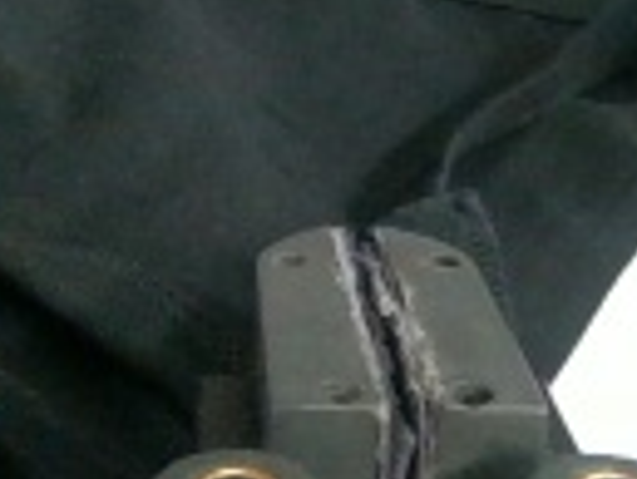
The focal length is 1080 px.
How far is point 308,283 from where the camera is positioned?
108 mm

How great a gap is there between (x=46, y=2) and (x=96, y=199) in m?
0.053

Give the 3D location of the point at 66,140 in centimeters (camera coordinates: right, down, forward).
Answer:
(-4.6, -1.8, 19.4)

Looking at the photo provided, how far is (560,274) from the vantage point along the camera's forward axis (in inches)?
9.34

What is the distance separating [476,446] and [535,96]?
0.578ft

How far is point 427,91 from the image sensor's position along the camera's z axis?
251 mm

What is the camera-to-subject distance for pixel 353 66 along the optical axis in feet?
0.812

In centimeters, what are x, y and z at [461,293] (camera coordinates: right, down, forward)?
(1.4, 0.5, 10.5)

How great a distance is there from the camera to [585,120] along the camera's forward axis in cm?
26.8

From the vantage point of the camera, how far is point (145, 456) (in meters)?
0.162

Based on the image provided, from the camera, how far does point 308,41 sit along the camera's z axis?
0.808 feet

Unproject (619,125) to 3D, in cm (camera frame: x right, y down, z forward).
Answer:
(7.5, -2.9, 27.4)

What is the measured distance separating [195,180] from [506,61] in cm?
10.4

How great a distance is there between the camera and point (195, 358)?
17.3 centimetres

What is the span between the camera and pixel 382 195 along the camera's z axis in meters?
0.226
